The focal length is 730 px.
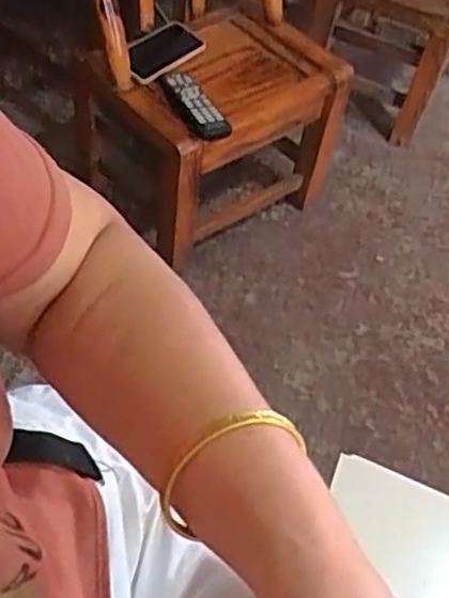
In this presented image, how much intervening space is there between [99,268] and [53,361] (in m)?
0.056

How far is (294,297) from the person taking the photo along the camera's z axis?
1.362m

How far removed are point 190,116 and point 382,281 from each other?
50.4 centimetres

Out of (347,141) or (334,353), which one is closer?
(334,353)

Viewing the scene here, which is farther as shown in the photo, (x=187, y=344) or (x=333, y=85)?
(x=333, y=85)

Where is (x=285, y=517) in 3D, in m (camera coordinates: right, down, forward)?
(0.021, 0.076, 0.265)

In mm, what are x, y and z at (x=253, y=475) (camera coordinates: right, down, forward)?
(11, 66, 280)

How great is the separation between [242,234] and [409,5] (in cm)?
53.7

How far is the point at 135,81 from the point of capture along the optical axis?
1.131 m

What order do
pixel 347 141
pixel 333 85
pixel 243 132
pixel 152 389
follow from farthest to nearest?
pixel 347 141 > pixel 333 85 > pixel 243 132 > pixel 152 389

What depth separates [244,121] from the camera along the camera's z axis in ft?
3.826

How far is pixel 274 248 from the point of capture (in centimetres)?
140.4

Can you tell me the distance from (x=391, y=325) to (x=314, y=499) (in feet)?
3.594

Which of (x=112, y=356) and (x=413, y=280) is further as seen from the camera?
(x=413, y=280)

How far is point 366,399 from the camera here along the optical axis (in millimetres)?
1272

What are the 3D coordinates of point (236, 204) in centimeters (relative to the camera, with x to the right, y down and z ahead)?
(2.4, -18.9, 144.6)

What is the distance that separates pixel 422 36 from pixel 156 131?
63.1cm

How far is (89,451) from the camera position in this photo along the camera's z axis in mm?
543

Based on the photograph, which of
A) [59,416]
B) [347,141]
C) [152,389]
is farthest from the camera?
[347,141]

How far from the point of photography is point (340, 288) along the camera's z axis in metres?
1.380

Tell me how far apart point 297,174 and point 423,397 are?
19.03 inches

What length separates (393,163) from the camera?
1.570m

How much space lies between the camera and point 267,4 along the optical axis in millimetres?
1250
